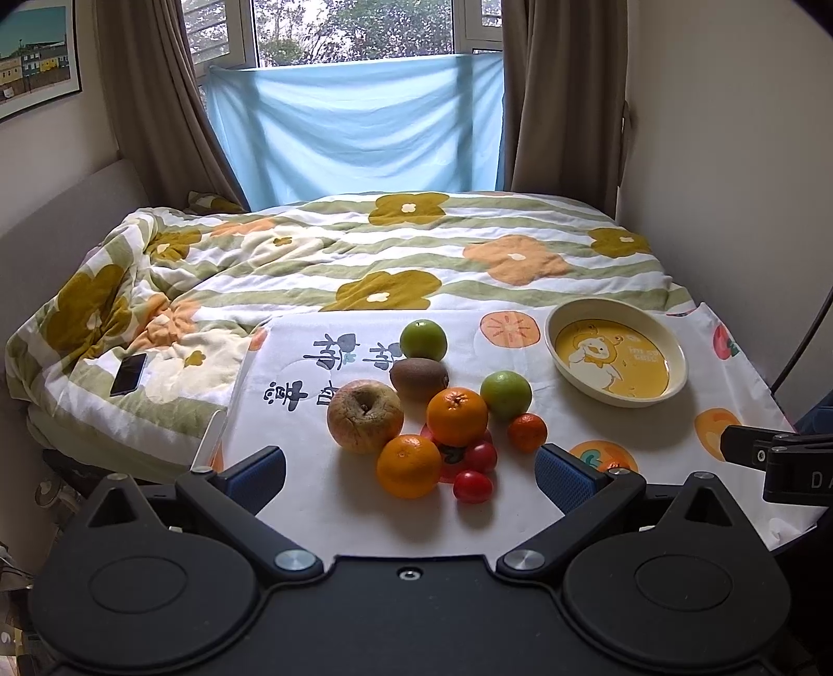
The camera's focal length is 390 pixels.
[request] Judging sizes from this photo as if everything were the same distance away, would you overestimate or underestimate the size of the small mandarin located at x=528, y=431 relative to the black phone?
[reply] Overestimate.
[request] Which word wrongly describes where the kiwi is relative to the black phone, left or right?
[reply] Left.
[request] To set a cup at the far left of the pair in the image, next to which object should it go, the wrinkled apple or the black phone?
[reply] The black phone.
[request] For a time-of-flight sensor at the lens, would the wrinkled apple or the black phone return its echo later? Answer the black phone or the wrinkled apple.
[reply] The black phone.
